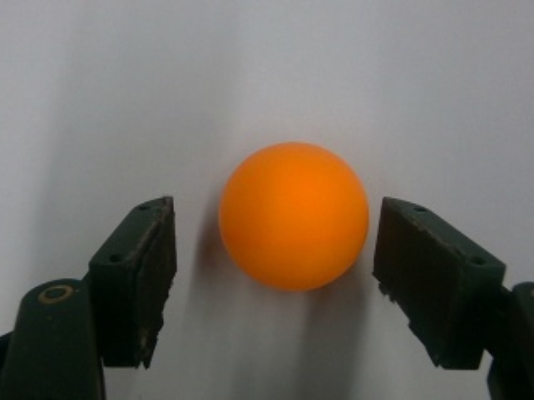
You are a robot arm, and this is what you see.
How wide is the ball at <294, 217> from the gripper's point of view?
3.9 cm
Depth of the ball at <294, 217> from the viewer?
8.8 cm
